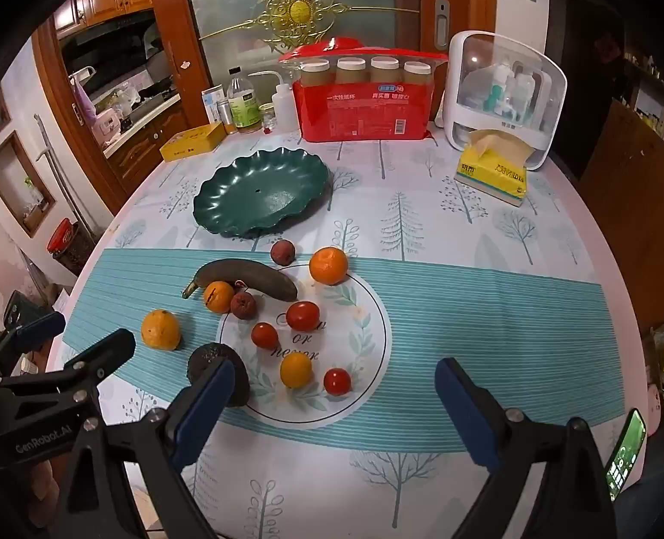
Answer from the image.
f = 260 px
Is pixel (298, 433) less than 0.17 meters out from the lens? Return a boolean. false
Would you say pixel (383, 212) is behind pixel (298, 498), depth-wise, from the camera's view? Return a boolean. true
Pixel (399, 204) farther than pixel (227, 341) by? Around 0.111 meters, I think.
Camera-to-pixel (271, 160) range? Looks like 0.480 meters.
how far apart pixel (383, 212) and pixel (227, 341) They're about 0.281 meters apart.
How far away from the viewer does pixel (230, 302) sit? Around 0.293 meters.
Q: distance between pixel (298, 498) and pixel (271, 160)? approx 0.537 meters
